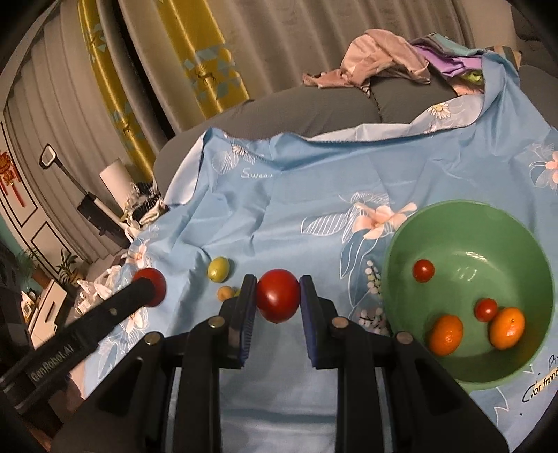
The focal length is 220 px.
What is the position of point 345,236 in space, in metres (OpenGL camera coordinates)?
(0.096, -0.013, -0.307)

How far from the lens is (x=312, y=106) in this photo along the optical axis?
51.0 centimetres

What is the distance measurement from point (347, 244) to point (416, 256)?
9.8cm

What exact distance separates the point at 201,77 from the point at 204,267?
902 millimetres

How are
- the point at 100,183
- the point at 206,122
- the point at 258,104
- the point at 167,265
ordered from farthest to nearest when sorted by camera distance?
the point at 100,183 → the point at 206,122 → the point at 258,104 → the point at 167,265

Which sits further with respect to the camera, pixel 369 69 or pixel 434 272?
pixel 369 69

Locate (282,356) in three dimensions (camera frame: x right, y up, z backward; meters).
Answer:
(0.003, -0.147, -0.215)

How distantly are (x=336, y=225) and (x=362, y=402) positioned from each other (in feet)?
0.933

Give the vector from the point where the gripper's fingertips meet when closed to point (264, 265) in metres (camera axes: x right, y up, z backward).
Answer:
(-0.026, -0.023, -0.206)

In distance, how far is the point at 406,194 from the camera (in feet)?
1.071

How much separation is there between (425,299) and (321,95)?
547 millimetres

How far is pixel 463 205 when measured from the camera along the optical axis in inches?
7.11

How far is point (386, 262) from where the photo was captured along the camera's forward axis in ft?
0.566

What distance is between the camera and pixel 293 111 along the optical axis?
0.524 metres

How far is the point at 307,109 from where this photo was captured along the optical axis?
1.686 feet

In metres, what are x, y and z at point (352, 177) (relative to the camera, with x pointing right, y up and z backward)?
(0.153, 0.106, -0.426)

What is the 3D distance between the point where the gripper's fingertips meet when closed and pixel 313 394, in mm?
141

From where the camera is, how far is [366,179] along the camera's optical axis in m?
0.397

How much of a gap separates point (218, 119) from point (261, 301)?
646 millimetres

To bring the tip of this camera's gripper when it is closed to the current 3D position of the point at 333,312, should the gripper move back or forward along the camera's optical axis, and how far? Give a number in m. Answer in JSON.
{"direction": "back", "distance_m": 0.040}

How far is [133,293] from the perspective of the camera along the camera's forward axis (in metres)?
0.112

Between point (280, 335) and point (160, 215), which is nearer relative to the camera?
point (280, 335)

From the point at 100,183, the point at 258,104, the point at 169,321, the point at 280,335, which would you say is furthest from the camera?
the point at 100,183

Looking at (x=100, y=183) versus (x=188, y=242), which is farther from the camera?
(x=100, y=183)

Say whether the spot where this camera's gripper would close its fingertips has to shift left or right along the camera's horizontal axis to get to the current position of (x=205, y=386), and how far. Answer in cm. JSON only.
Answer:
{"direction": "left", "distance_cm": 2.3}

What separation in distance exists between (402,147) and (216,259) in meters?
0.492

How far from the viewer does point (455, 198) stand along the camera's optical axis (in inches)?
11.12
